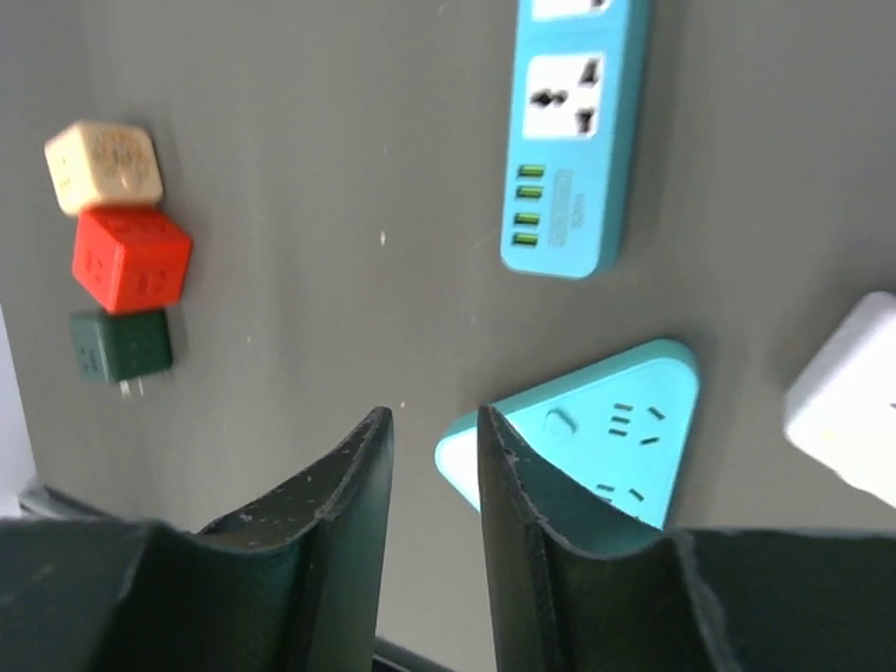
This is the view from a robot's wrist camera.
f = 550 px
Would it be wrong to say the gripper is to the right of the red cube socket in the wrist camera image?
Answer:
no
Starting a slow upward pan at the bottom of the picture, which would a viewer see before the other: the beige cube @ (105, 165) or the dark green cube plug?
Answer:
the dark green cube plug
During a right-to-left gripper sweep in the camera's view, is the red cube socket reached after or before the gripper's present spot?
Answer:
after
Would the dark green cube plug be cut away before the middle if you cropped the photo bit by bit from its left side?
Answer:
yes
